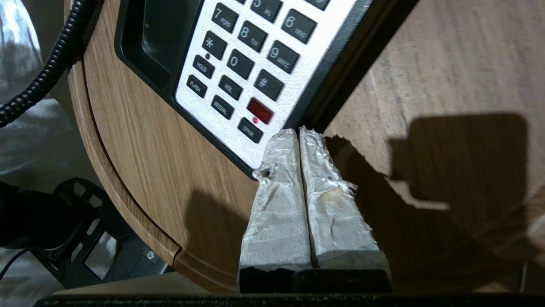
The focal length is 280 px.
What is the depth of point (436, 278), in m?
0.142
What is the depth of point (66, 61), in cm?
25.6
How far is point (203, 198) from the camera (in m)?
0.217
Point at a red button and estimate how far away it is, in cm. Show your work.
Position in the image: (256, 108)
Opposite edges: (249, 102), (270, 119)
Size in the image = √((270 - 249)² + (119 - 102)²) = 27 px
Real size ≈ 1.5 cm
Depth = focal length × real size / size in the image = 280 × 1.5 / 27 = 15.6 cm
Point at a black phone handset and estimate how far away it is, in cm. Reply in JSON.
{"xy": [69, 46], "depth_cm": 24.9}
